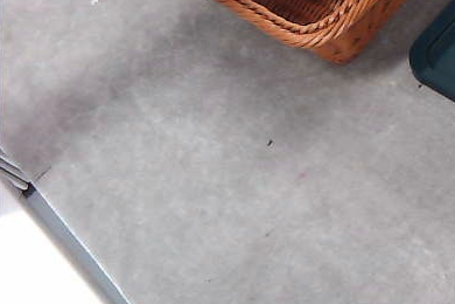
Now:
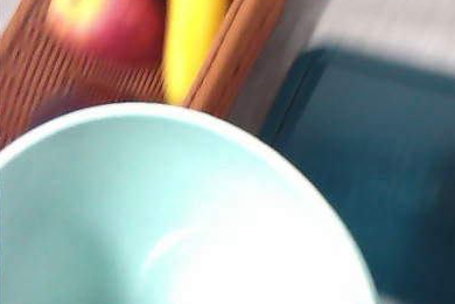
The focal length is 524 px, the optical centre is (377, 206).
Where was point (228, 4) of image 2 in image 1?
out of view
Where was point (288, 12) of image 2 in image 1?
out of view
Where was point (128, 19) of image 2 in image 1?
out of view
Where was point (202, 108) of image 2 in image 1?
out of view
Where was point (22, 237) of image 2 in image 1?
out of view
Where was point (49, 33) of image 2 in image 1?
out of view
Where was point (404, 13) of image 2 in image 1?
out of view
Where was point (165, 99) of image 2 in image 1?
out of view
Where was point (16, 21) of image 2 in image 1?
out of view
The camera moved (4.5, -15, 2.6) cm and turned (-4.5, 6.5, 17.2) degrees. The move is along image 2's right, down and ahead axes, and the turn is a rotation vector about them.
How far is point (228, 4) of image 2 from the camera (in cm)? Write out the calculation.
In image 1: out of view, so can't triangulate
Estimated depth ≈ 36.5 cm
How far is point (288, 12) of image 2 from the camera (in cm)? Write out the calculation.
In image 1: out of view, so can't triangulate
Estimated depth ≈ 40.1 cm
